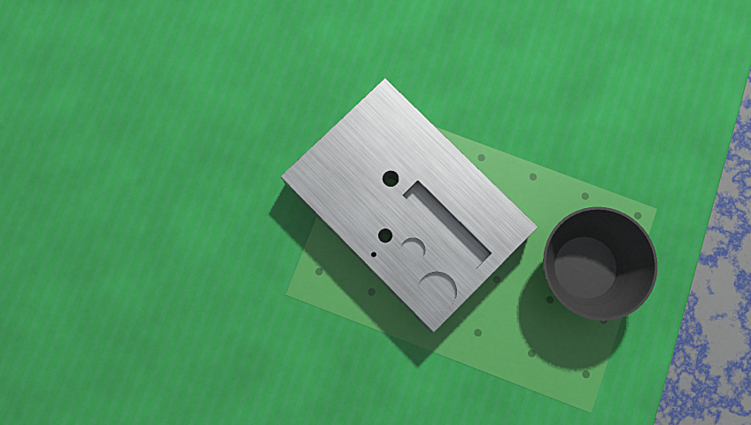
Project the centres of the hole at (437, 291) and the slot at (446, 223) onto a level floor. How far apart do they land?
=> About 0.064 m
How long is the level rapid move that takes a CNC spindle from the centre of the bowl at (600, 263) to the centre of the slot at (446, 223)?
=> About 0.144 m
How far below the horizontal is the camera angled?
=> About 81 deg
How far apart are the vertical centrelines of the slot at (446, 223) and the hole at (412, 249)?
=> About 0.041 m
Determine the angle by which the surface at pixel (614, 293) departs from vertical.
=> About 29 deg
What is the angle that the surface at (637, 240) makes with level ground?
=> About 71 deg
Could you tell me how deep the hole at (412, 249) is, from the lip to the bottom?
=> About 0.004 m
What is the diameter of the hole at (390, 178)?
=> About 0.016 m
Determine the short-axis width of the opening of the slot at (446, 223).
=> About 0.021 m
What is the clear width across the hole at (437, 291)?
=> About 0.037 m
